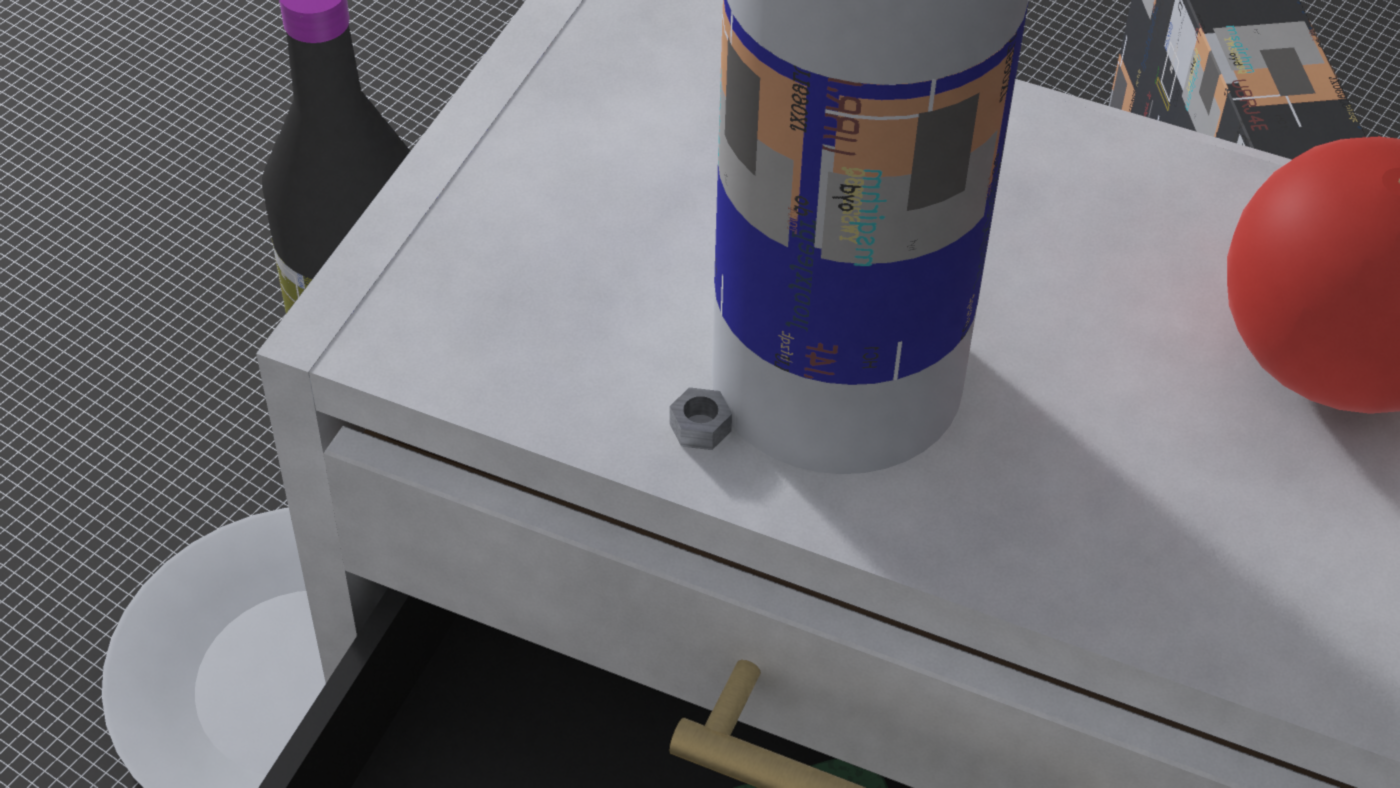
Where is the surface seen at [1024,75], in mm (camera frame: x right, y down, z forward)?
(209, -205, 1403)

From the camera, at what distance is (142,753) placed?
1.048 meters

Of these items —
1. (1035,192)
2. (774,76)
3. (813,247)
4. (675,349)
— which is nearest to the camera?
(774,76)

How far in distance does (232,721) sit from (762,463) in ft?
1.727

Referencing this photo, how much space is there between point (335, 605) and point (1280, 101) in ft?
1.503

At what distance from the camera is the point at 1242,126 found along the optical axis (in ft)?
3.014

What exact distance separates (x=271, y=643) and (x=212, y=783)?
0.087 m

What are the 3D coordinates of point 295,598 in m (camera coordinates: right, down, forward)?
(-0.209, 0.106, 1.125)

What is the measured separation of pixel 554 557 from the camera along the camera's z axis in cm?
65.0

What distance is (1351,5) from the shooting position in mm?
1454

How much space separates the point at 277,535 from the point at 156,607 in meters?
0.072

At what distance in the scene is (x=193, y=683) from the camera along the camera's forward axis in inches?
42.91

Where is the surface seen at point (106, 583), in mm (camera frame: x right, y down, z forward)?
(-309, 99, 1134)

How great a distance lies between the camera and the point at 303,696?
108.6cm

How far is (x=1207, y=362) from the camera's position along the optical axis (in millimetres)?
663

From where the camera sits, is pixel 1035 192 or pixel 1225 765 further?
pixel 1035 192

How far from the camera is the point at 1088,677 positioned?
0.603m

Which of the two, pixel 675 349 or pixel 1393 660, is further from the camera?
pixel 675 349

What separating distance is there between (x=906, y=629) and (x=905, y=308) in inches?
4.19

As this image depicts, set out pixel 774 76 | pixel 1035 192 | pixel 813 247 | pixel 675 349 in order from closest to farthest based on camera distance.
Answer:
pixel 774 76 < pixel 813 247 < pixel 675 349 < pixel 1035 192

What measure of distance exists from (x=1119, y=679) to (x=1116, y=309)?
5.19 inches

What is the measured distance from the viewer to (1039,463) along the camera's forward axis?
63.7cm
